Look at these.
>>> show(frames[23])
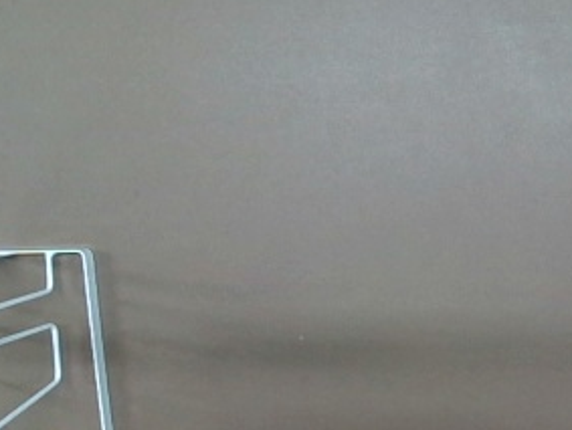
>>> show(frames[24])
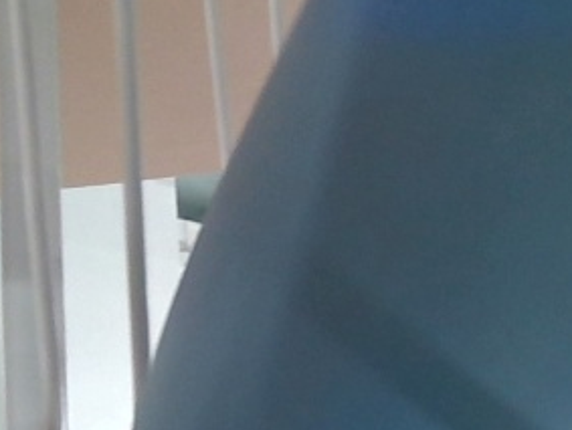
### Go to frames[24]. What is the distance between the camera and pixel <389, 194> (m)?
0.092 metres

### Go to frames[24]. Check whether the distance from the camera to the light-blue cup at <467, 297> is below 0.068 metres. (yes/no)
no

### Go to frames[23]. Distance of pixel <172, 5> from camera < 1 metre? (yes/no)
yes

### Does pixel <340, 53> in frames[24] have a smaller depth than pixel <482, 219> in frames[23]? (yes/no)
yes

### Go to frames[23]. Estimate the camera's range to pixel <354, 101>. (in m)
0.549 metres

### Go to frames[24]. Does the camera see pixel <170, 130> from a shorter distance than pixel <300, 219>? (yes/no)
no

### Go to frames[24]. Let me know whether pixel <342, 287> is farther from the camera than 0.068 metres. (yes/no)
yes

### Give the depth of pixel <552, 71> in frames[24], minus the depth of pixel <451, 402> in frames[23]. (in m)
-0.458 metres

